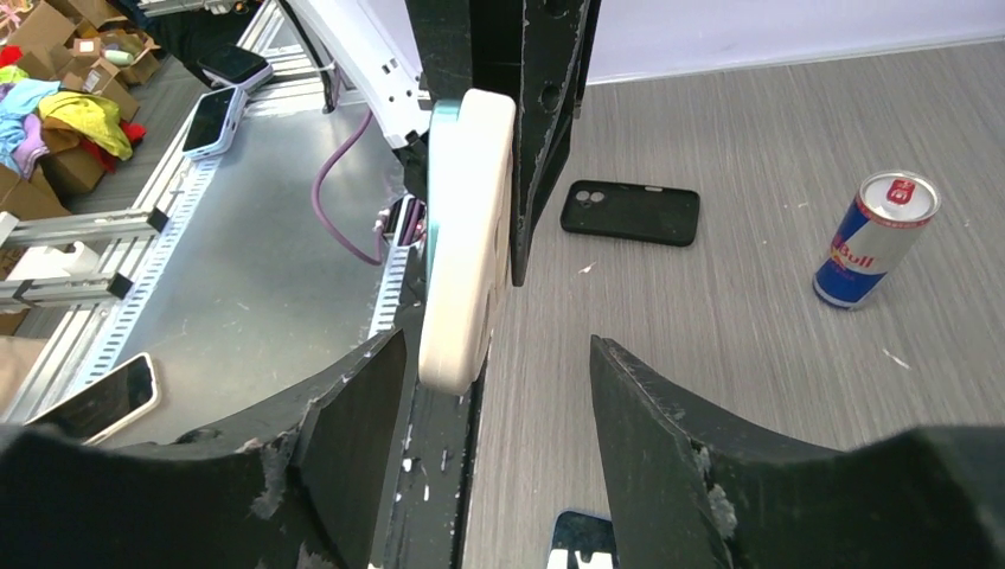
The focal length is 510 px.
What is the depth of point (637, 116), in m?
0.683
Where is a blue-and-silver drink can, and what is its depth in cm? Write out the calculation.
Pixel: (875, 237)
Edge pixels: (822, 299), (918, 174)
Apparent size = √((918 − 822)² + (299 − 174)²) = 158 px
Real size ≈ 13.3 cm
Depth = focal length × real size / apparent size = 510 × 13.3 / 158 = 42.9 cm
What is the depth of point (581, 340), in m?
0.523
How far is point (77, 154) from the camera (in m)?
2.195
